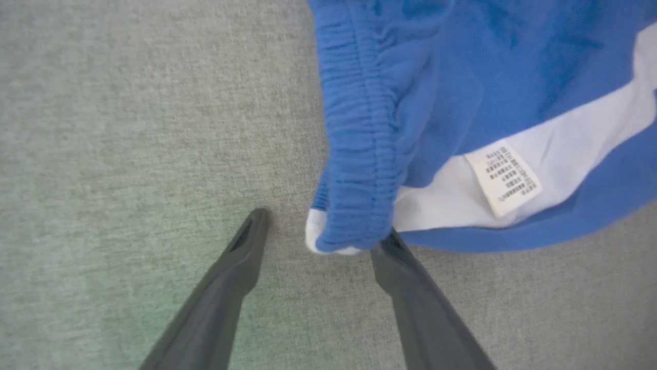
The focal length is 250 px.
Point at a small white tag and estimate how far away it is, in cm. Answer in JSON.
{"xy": [507, 179], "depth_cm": 9.8}
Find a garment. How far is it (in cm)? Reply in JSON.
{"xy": [455, 76], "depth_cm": 9.5}
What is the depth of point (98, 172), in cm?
8.5
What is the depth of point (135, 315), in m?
0.09
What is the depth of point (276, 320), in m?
0.10
